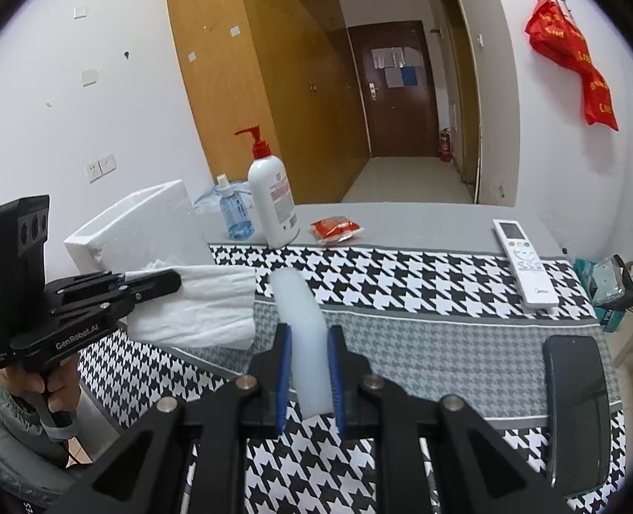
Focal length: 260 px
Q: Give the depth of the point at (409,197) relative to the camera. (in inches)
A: About 89.8 in.
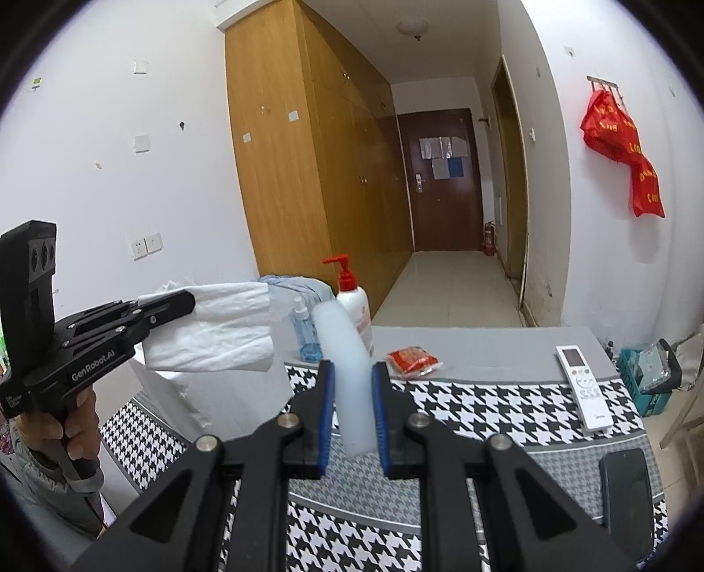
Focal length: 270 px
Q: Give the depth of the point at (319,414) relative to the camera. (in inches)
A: About 3.4 in.
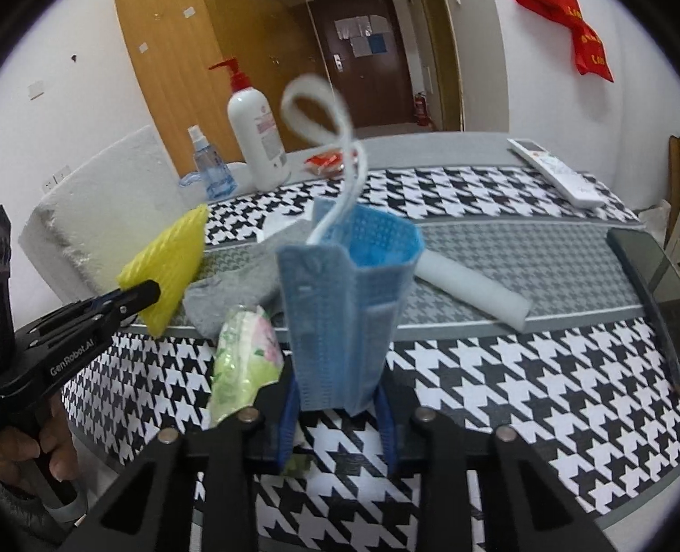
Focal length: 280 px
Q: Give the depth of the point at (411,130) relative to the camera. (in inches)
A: About 115.3 in.
